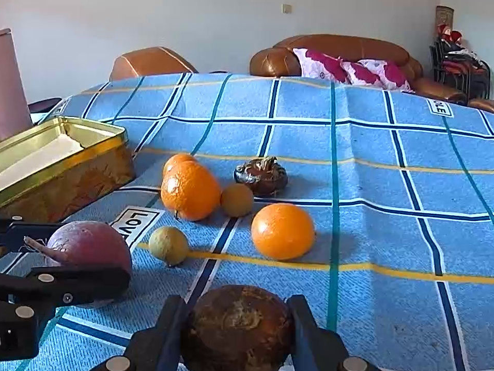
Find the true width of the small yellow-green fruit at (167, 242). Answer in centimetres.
2.7 cm

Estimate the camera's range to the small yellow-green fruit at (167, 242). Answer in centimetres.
19.9 cm

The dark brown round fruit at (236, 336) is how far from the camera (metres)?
0.098 m

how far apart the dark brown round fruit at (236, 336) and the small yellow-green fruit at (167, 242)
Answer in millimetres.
112 mm

